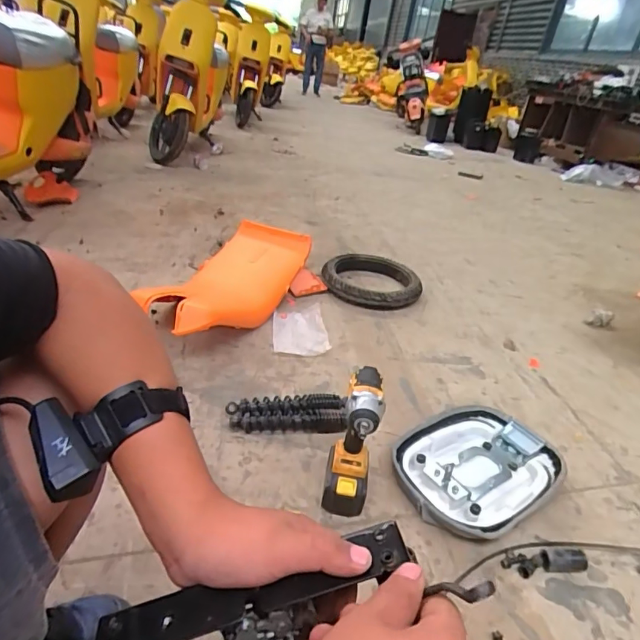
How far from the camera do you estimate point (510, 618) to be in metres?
0.735

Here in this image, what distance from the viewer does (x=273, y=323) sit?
1.423 meters

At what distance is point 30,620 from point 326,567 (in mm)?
274

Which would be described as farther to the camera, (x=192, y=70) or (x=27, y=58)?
(x=192, y=70)

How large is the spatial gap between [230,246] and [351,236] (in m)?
0.782

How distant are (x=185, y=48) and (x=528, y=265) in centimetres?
210.3

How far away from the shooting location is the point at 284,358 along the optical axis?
1269mm

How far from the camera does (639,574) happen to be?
0.843m

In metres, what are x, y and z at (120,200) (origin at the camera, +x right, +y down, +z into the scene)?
(-0.938, -0.561, 2.180)

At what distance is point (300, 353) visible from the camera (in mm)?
1294

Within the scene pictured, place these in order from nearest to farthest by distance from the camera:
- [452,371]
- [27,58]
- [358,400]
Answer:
[358,400]
[452,371]
[27,58]

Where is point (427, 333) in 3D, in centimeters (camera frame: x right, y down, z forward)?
(34.5, 4.4, 149.4)

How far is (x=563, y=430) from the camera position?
46.15 inches

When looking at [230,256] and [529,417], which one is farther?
[230,256]

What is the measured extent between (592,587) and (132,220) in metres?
1.895

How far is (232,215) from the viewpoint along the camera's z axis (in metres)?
2.102

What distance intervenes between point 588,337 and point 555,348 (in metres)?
0.229

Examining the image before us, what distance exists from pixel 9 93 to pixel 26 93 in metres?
0.049

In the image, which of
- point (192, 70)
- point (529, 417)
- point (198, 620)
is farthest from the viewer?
point (192, 70)

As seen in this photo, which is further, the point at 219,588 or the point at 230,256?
the point at 230,256

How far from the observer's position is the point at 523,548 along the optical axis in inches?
33.45

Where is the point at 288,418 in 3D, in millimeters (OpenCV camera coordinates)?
(-70, 219, 1028)

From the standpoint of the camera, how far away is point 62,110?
1763 millimetres
